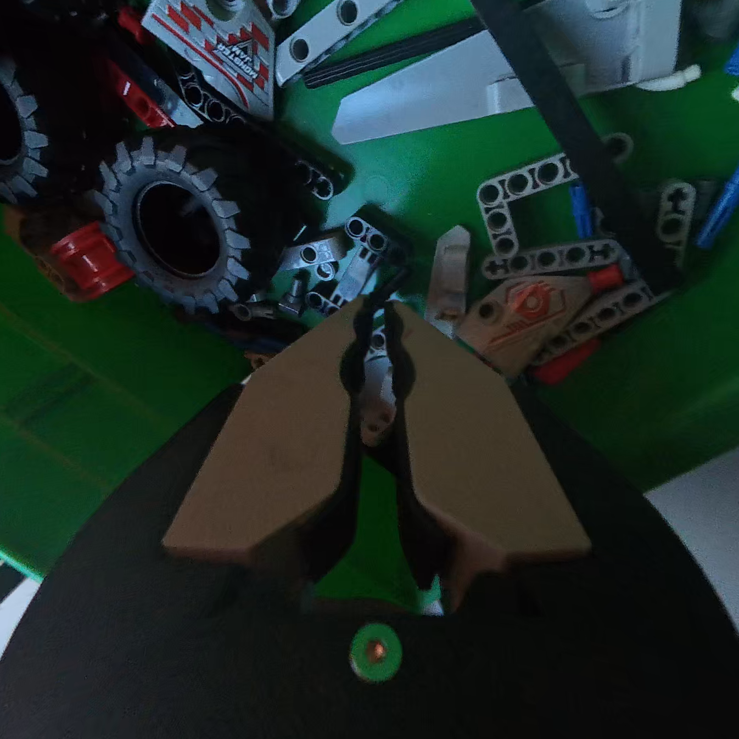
Depth ordering question: the surface at 539,490 in front of the red hub at 87,259 relative to the camera? Return a boolean.
True
How far is the light grey wedge panel at 418,91 located from the red hub at 87,259 (centimeters)?
12.1 cm.
Depth of the surface at 481,300 from the viewer (centimeters)?
14.0 cm.
